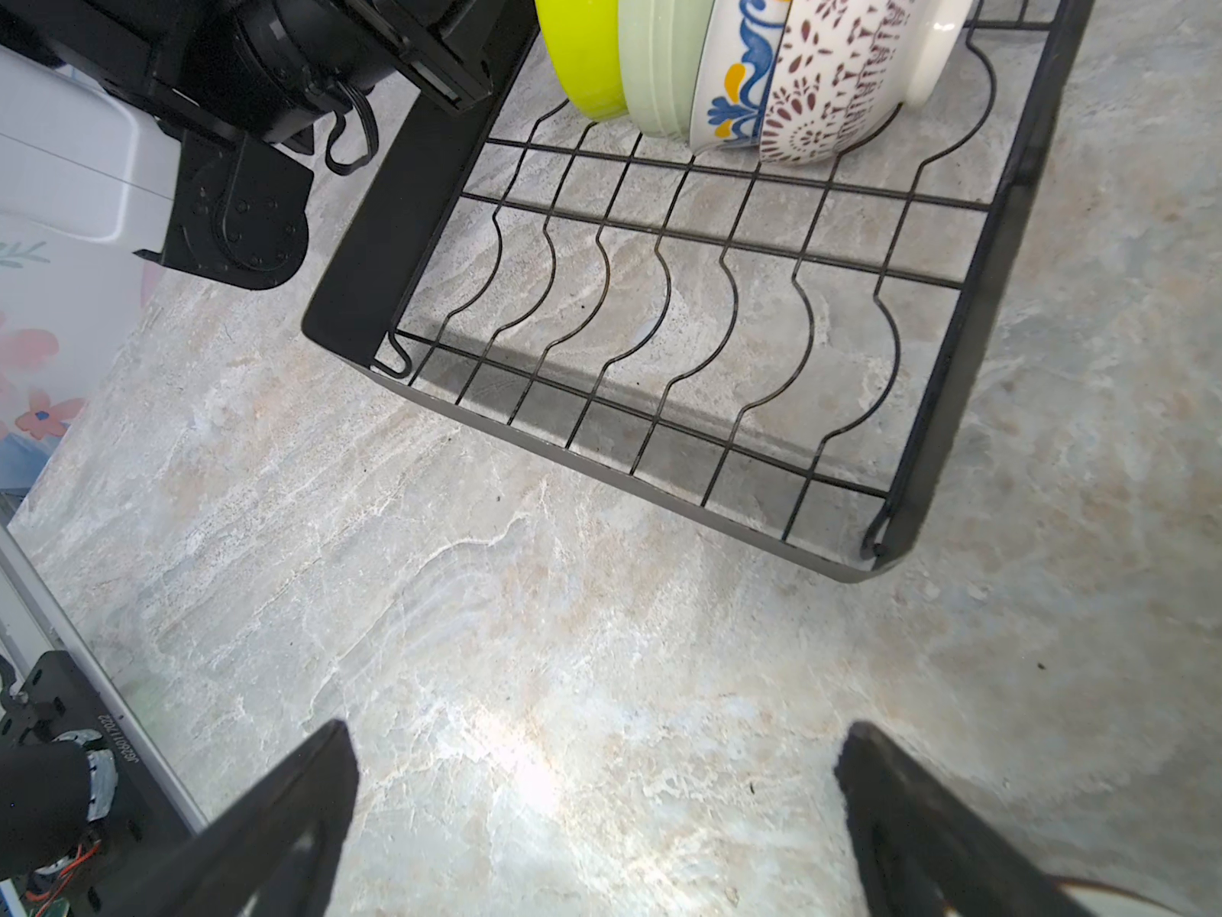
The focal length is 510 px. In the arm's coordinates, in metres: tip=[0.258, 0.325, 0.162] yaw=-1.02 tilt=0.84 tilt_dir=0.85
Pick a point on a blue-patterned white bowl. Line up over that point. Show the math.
Blue-patterned white bowl: at (735, 102)
Spot straight below the gripper: (708, 693)
Gap right in the picture ≈ 0.033 m
Gap up in the picture ≈ 0.214 m
Picture right, in the arm's axes = (cos(yaw), sin(yaw)) = (cos(-1.02), sin(-1.02)) = (0.523, -0.852)
Picture up, in the arm's axes = (-sin(yaw), cos(yaw)) = (0.852, 0.523)
Move = gap right · picture right + gap up · picture up = 0.033 · (0.523, -0.852) + 0.214 · (0.852, 0.523) = (0.200, 0.084) m
Target = tip + move = (0.258, 0.325) + (0.200, 0.084) = (0.458, 0.409) m
Distance to move = √(0.200² + 0.084²) = 0.217 m
Lined up already (within 0.02 m)? 0.217 ≥ 0.02, so no
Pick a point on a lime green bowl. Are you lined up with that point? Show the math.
Lime green bowl: at (586, 55)
Spot straight below the gripper: (708, 693)
Gap right in the picture ≈ -0.026 m
Gap up in the picture ≈ 0.241 m
Picture right, in the arm's axes = (cos(yaw), sin(yaw)) = (cos(-1.02), sin(-1.02)) = (0.523, -0.852)
Picture up, in the arm's axes = (-sin(yaw), cos(yaw)) = (0.852, 0.523)
Move = gap right · picture right + gap up · picture up = -0.026 · (0.523, -0.852) + 0.241 · (0.852, 0.523) = (0.192, 0.148) m
Target = tip + move = (0.258, 0.325) + (0.192, 0.148) = (0.450, 0.473) m
Distance to move = √(0.192² + 0.148²) = 0.242 m
Lined up (within 0.02 m)? 0.242 ≥ 0.02, so no
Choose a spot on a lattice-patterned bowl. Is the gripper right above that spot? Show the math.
Lattice-patterned bowl: at (829, 86)
Spot straight below the gripper: (708, 693)
Gap right in the picture ≈ 0.069 m
Gap up in the picture ≈ 0.212 m
Picture right, in the arm's axes = (cos(yaw), sin(yaw)) = (cos(-1.02), sin(-1.02)) = (0.523, -0.852)
Picture up, in the arm's axes = (-sin(yaw), cos(yaw)) = (0.852, 0.523)
Move = gap right · picture right + gap up · picture up = 0.069 · (0.523, -0.852) + 0.212 · (0.852, 0.523) = (0.217, 0.052) m
Target = tip + move = (0.258, 0.325) + (0.217, 0.052) = (0.475, 0.377) m
Distance to move = √(0.217² + 0.052²) = 0.223 m
Lined up (within 0.02 m)? 0.223 ≥ 0.02, so no
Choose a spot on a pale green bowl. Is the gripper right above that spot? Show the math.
Pale green bowl: at (655, 71)
Spot straight below the gripper: (708, 693)
Gap right in the picture ≈ 0.003 m
Gap up in the picture ≈ 0.227 m
Picture right, in the arm's axes = (cos(yaw), sin(yaw)) = (cos(-1.02), sin(-1.02)) = (0.523, -0.852)
Picture up, in the arm's axes = (-sin(yaw), cos(yaw)) = (0.852, 0.523)
Move = gap right · picture right + gap up · picture up = 0.003 · (0.523, -0.852) + 0.227 · (0.852, 0.523) = (0.195, 0.116) m
Target = tip + move = (0.258, 0.325) + (0.195, 0.116) = (0.453, 0.441) m
Distance to move = √(0.195² + 0.116²) = 0.227 m
Lined up (within 0.02 m)? 0.227 ≥ 0.02, so no
